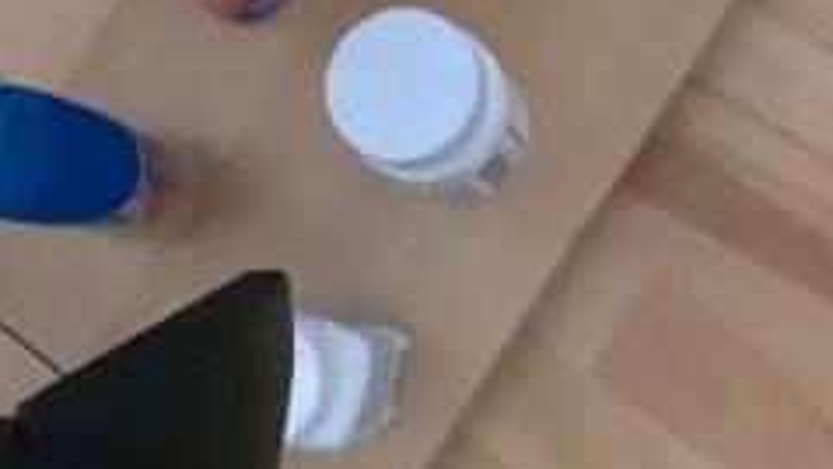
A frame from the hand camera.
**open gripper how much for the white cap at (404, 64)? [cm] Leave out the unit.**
4.3

